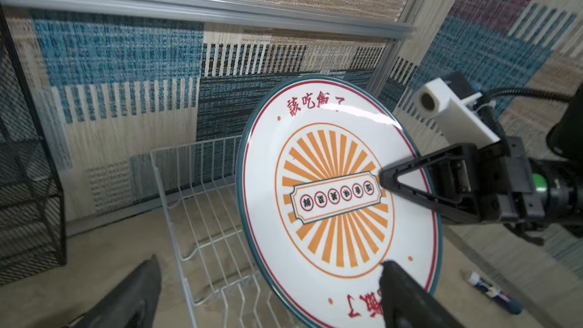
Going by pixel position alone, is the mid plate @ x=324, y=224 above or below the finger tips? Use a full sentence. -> In the shot, the mid plate @ x=324, y=224 is above the finger tips.
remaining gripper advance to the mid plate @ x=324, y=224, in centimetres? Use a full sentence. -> The axial distance from the jaws to the mid plate @ x=324, y=224 is 8.5 centimetres.
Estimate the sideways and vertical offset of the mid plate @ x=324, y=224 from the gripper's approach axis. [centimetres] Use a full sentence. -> The alignment correction needed for the mid plate @ x=324, y=224 in the gripper's frame is 4.6 centimetres right and 6.3 centimetres down.
